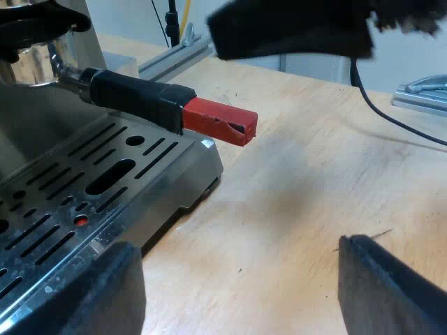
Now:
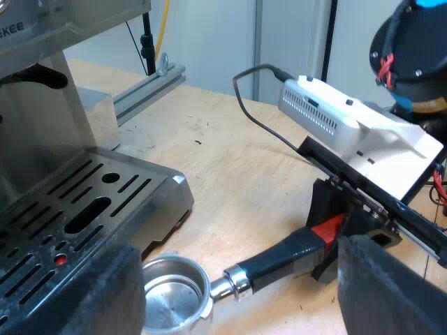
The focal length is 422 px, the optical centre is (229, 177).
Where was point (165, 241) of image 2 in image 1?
[192, 209]
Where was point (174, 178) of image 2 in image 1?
[202, 142]
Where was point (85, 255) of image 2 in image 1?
[108, 216]
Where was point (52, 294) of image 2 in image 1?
[71, 256]
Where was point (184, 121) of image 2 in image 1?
[211, 91]
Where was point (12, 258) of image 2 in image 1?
[29, 218]
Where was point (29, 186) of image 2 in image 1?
[49, 147]
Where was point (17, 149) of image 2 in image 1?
[36, 104]
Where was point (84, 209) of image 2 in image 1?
[107, 171]
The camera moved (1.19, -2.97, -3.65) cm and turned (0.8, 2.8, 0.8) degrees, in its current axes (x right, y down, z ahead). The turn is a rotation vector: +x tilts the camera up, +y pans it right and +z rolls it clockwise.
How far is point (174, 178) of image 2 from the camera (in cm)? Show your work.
Match in image 1: (202, 142)
Lens distortion: small
With the camera's turn undone = (202, 142) rotated by (-0.8, -2.8, -0.8) degrees = (181, 148)
Disparity in y = 148 - 178 = -30 px
Pixels from centre = 148 - 177 = -29 px
Depth = (focal length · move down - pixels from centre · move ahead) / disparity = (422 · (-2.97) - (-29) · (-3.65)) / (-30) = (-1253.34 - 105.85) / (-30) = -1359.19 / (-30) = 45.3 cm
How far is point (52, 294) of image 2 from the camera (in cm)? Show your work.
Match in image 1: (71, 256)
Lens distortion: small
With the camera's turn undone = (71, 256) rotated by (-0.8, -2.8, -0.8) degrees = (48, 266)
Disparity in y = 266 - 294 = -28 px
Pixels from centre = 266 - 177 = 89 px
Depth = (focal length · move down - pixels from centre · move ahead) / disparity = (422 · (-2.97) - 89 · (-3.65)) / (-28) = (-1253.34 - (-324.85)) / (-28) = -928.49 / (-28) = 33.2 cm
